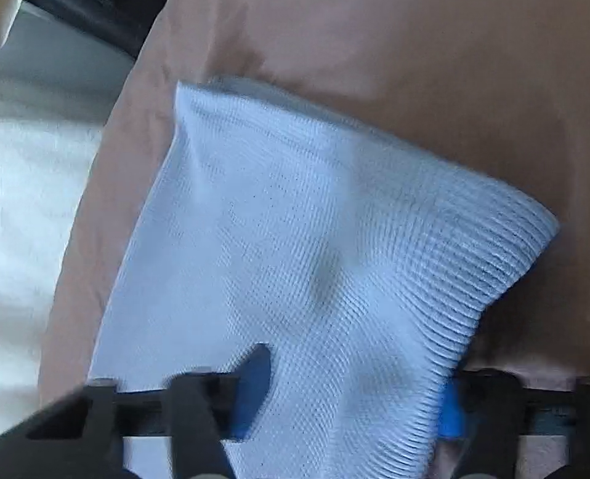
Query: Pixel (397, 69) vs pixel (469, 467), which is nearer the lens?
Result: pixel (469, 467)
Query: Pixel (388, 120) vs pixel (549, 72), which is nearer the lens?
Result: pixel (549, 72)
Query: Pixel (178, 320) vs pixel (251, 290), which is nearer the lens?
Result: pixel (251, 290)
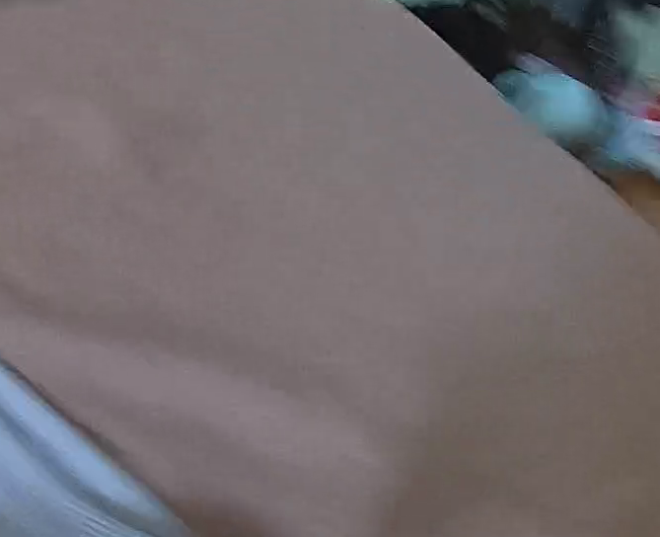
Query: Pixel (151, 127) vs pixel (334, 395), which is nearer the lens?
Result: pixel (334, 395)
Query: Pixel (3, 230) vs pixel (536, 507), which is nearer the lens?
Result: pixel (536, 507)
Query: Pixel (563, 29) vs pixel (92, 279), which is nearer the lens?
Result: pixel (92, 279)
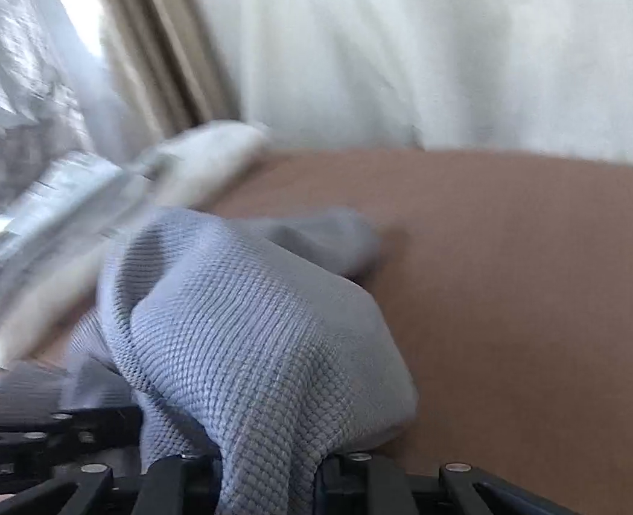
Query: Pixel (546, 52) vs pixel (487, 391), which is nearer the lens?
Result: pixel (487, 391)
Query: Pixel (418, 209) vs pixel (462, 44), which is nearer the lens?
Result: pixel (418, 209)
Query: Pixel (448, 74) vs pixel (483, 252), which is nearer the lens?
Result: pixel (483, 252)
